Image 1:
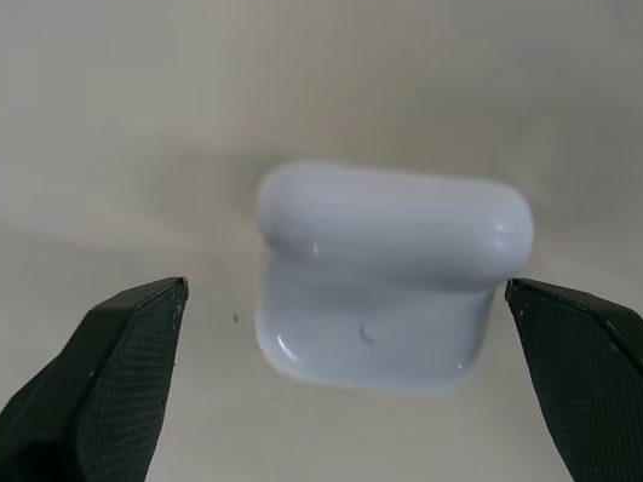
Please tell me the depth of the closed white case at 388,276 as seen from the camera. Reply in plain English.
3.7 inches, roughly.
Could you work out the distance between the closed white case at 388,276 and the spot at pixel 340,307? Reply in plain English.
~0.5 inches
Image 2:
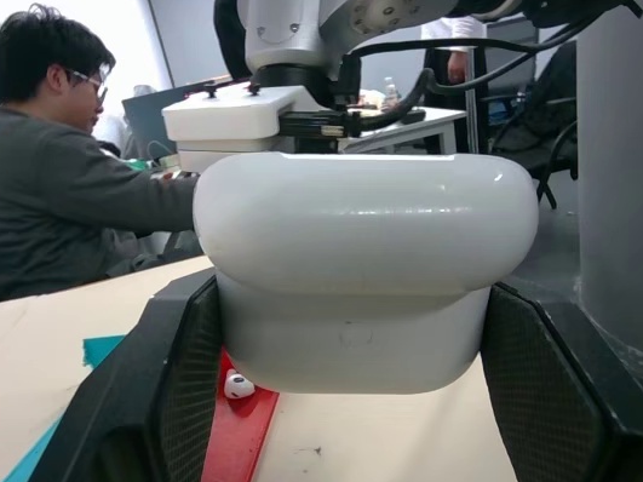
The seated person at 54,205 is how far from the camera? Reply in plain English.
Around 35.6 inches.
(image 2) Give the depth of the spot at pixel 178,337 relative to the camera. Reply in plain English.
Roughly 2.8 inches from the viewpoint.
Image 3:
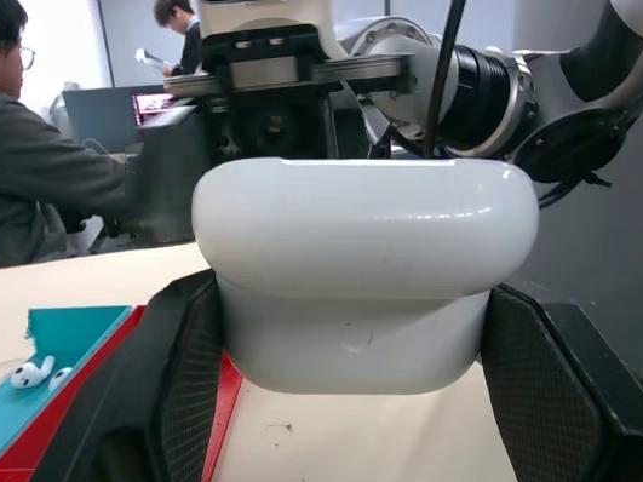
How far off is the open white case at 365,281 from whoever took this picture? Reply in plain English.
Its depth is about 2.9 inches.
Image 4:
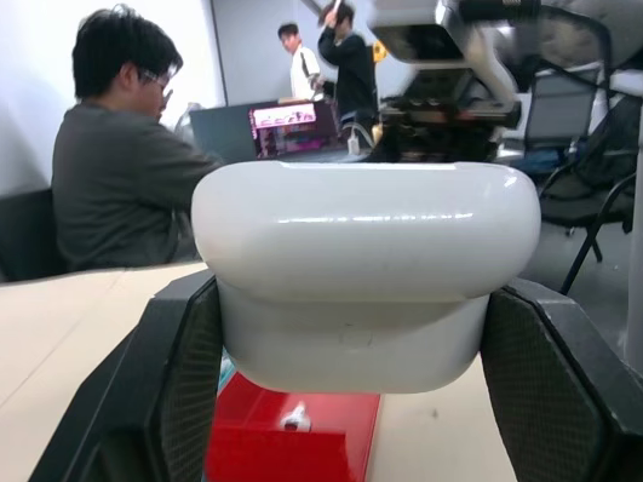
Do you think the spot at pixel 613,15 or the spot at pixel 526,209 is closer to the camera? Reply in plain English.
The spot at pixel 526,209 is nearer.
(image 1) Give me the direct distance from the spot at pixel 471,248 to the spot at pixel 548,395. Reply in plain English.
About 1.2 inches apart.
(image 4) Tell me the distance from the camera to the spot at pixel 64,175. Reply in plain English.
It's about 36.9 inches away.
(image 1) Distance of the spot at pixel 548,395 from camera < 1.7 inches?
No.
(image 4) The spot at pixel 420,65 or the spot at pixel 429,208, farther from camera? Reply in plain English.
The spot at pixel 420,65 is further away.
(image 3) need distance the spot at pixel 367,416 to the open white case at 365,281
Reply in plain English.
Best guess: 8.8 inches.
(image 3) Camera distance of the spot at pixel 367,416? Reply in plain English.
It's roughly 10.8 inches from the lens.
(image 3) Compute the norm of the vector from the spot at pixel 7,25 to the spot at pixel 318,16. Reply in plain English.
Best guess: 39.9 inches.
